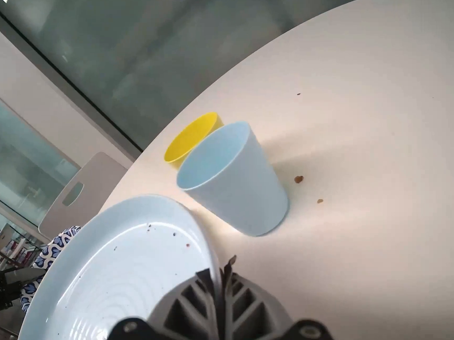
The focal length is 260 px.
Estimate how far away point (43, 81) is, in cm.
104.1
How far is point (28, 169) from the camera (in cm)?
217.0
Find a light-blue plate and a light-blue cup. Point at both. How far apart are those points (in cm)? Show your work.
Light-blue plate: pixel (111, 296), depth ≈ 20.5 cm
Light-blue cup: pixel (236, 183), depth ≈ 18.5 cm
Gap across the image ≈ 13.7 cm
Depth gap = 20.5 - 18.5 = 2.0 cm
Distance = √(gap across the image² + depth gap²) = √(13.7² + 2.0²) = 13.8 cm
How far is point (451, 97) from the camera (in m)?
0.185
